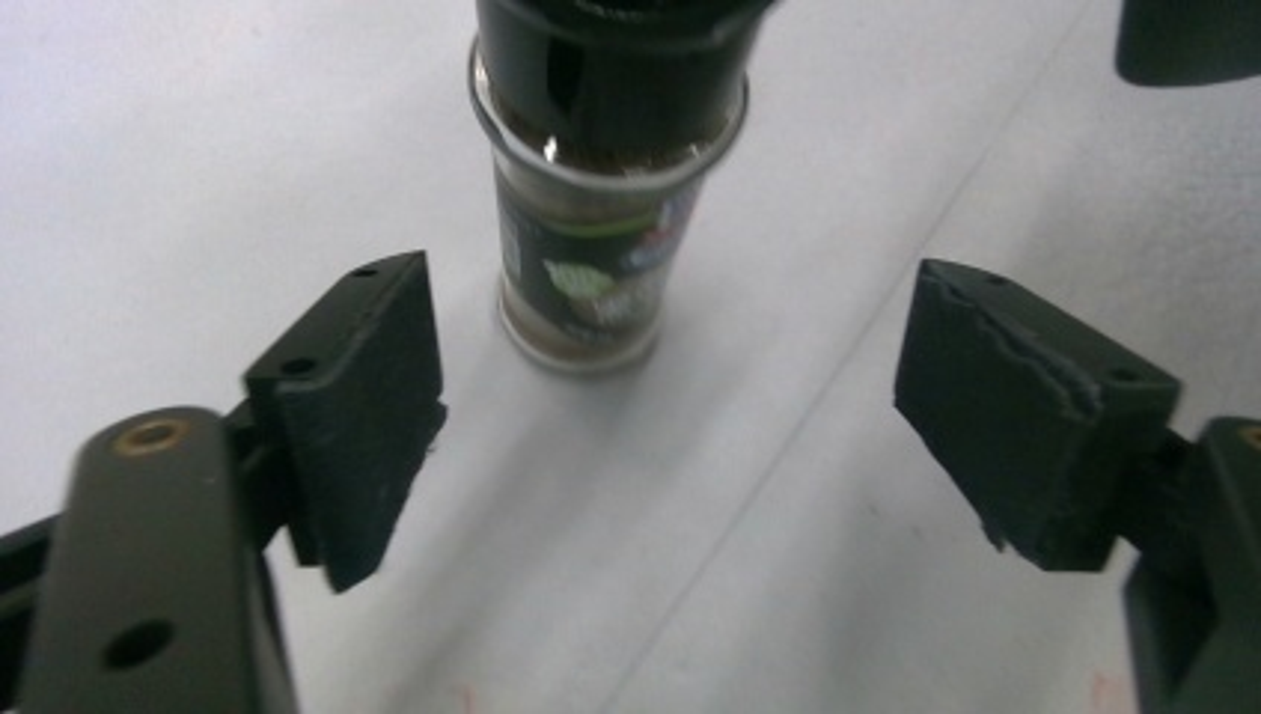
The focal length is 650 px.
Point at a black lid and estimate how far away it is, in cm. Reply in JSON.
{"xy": [614, 72], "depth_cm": 7.3}
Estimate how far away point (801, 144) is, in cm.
19.8
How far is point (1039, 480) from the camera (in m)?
0.077
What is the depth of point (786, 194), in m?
0.189
